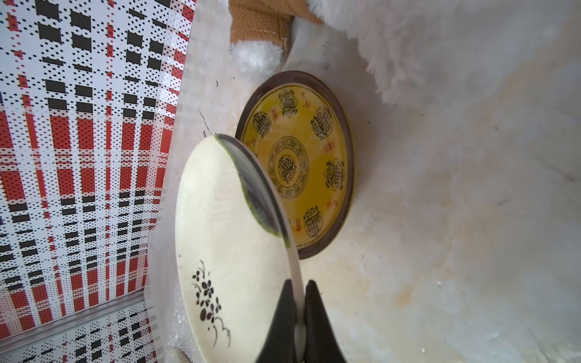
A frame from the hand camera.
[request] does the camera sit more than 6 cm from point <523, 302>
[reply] Yes.
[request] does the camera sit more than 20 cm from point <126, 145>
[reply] Yes.
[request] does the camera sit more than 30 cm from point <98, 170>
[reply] Yes.
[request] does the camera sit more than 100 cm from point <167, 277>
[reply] No.
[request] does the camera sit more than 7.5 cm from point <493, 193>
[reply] Yes.
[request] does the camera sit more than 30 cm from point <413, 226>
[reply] No.
